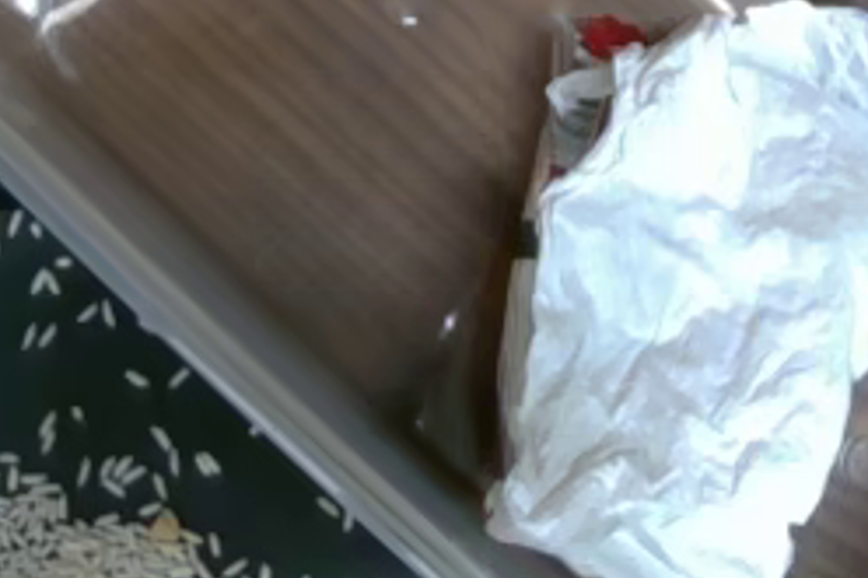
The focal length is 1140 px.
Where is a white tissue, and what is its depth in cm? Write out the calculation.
Location: (803, 180)
Edge pixels: (536, 223), (852, 390)
Apparent span = √((852 - 536)² + (390 - 223)²) = 357 px
Physical span ≈ 8.0 cm
Distance from the camera = focal length × physical span / apparent span = 1140 × 8.0 / 357 = 25.5 cm
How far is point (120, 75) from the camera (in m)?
0.295
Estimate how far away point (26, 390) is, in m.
0.284
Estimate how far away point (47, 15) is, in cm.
29.2
